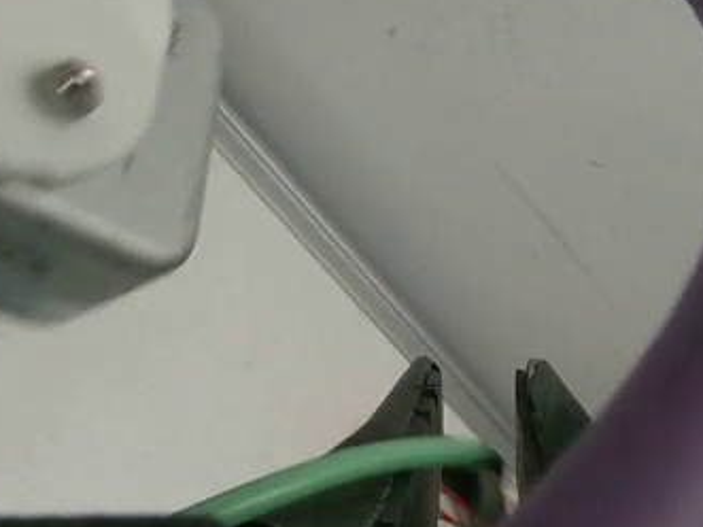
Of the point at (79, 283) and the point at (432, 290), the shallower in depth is the point at (79, 283).
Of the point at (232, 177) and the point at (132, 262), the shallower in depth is the point at (132, 262).
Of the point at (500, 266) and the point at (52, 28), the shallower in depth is the point at (52, 28).
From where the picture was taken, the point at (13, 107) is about 80 mm away.
